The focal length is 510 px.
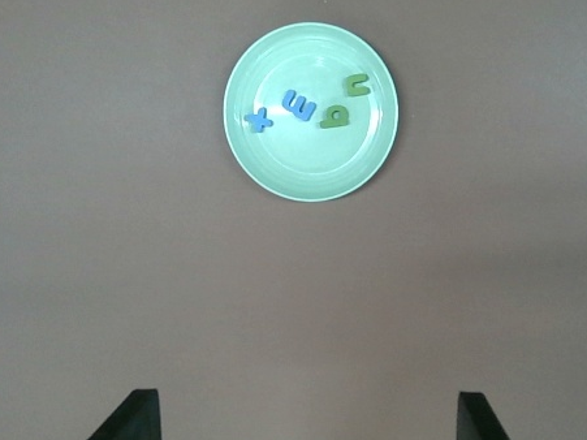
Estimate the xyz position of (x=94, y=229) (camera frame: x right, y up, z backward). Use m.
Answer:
(-0.249, -0.013, -0.659)

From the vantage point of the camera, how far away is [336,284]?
0.627m

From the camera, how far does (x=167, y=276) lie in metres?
0.657

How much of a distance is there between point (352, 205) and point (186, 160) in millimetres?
208

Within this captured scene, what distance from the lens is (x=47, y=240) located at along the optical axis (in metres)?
0.671

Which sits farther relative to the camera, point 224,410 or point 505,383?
point 224,410

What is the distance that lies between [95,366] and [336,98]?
1.547ft

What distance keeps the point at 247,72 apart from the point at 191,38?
80mm

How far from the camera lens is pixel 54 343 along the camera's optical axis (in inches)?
27.33

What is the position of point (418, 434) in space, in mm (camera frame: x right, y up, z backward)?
(165, -282, -645)

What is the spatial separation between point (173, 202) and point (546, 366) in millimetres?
511

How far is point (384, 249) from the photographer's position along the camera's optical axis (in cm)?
61.2

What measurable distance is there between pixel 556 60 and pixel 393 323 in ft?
1.196

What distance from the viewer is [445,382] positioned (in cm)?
62.8

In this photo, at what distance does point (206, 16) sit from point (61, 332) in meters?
0.445

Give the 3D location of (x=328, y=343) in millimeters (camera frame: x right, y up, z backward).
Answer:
(46, -157, -641)

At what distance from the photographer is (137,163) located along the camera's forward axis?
63.7cm

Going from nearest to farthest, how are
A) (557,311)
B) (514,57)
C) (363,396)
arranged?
1. (514,57)
2. (557,311)
3. (363,396)

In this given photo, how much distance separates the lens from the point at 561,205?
22.56 inches

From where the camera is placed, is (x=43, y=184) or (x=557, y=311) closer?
(x=557, y=311)

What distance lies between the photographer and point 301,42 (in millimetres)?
577

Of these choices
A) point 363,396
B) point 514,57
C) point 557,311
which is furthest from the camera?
point 363,396
